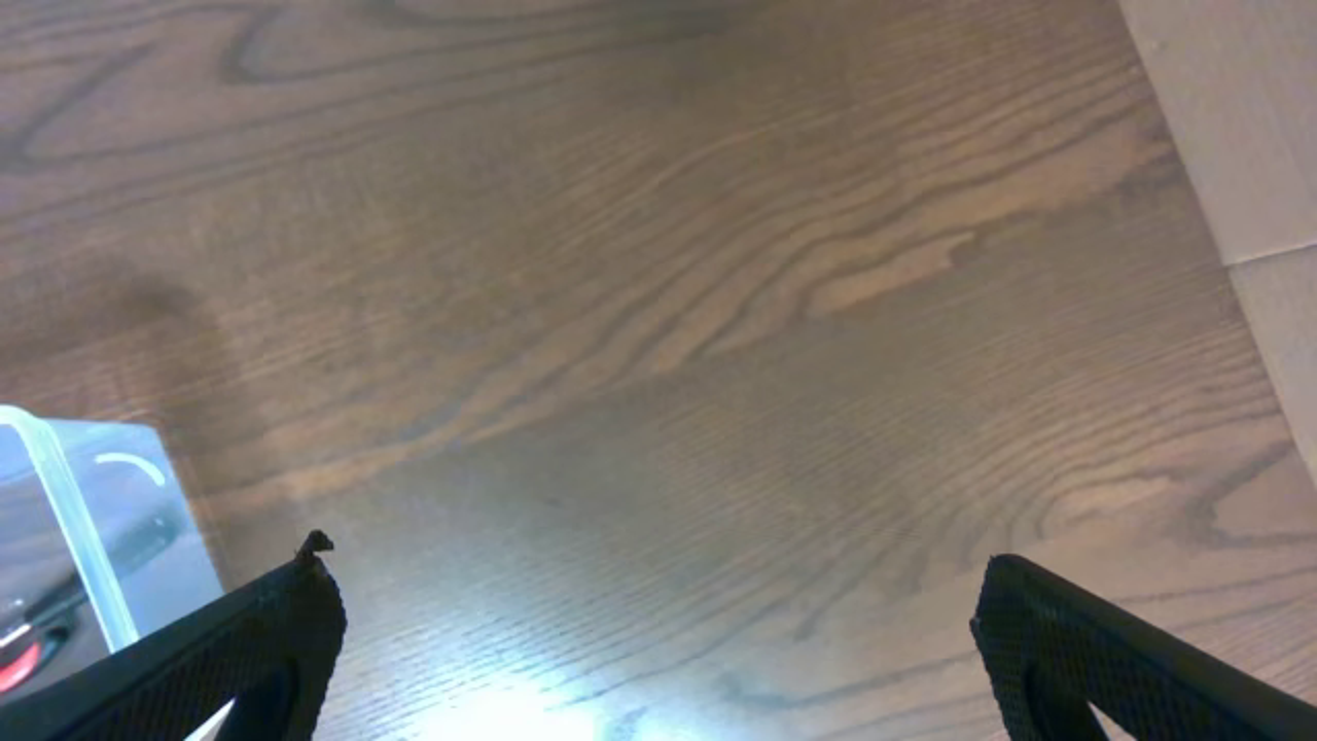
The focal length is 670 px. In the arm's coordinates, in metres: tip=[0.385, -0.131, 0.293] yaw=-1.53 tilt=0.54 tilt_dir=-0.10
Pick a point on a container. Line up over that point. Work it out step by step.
Container: pixel (108, 569)
Spot straight below the gripper: (611, 479)
Error right in the image ≈ -0.220 m
Error up in the image ≈ -0.035 m
Image right, in the arm's axes = (cos(yaw), sin(yaw)) = (cos(-1.53), sin(-1.53)) = (0.041, -0.999)
Image up, in the arm's axes = (-sin(yaw), cos(yaw)) = (0.999, 0.041)
Move = error right × image right + error up × image up = -0.220 × (0.041, -0.999) + (-0.035) × (0.999, 0.041) = (-0.044, 0.218) m
Goal = tip + move = (0.385, -0.131) + (-0.044, 0.218) = (0.341, 0.087) m
Length of the move = √((-0.044)² + 0.218²) = 0.222 m
Lined up already (within 0.02 m)? 0.222 ≥ 0.02, so no
